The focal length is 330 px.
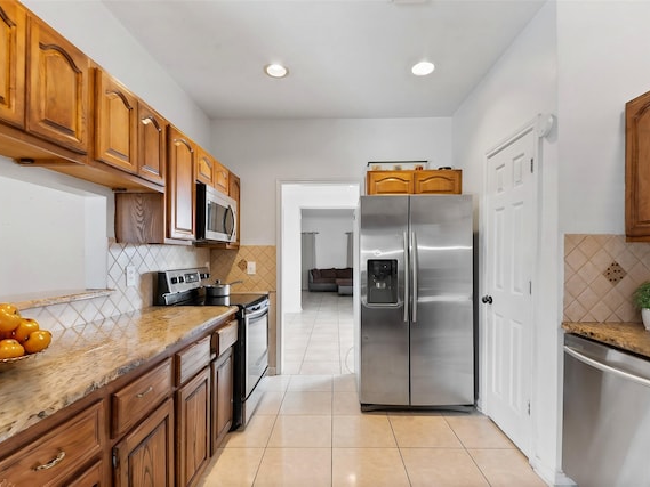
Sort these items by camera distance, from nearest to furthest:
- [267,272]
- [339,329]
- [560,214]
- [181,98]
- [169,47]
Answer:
[560,214] < [169,47] < [181,98] < [267,272] < [339,329]

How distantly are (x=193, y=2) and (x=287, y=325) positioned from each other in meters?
4.72

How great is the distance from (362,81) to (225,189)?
60.4 inches

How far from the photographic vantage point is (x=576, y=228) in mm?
1760

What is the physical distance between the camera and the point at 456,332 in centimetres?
262

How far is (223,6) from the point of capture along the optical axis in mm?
1911

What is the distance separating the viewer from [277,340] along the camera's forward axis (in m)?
3.49

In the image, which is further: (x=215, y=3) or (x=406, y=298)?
(x=406, y=298)

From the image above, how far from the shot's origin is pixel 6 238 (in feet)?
4.65

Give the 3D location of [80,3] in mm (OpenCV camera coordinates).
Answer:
(-1288, -1265, 1762)

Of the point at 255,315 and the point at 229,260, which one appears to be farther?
the point at 229,260

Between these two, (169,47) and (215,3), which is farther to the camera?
(169,47)

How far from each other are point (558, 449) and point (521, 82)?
2.18 metres

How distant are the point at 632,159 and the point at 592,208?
0.31 meters

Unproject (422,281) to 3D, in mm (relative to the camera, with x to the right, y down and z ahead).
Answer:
(779, 302, 2622)

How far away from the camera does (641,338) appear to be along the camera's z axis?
1447 millimetres

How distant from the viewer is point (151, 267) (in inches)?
95.2

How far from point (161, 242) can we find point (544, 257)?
227 centimetres

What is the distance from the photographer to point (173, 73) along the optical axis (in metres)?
2.65

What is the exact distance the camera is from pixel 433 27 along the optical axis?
6.78ft

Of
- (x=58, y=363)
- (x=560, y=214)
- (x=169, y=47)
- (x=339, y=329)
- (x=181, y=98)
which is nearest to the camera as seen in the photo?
(x=58, y=363)

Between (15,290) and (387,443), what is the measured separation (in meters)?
2.26

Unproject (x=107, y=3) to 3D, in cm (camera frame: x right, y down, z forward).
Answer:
(-123, -137, 190)
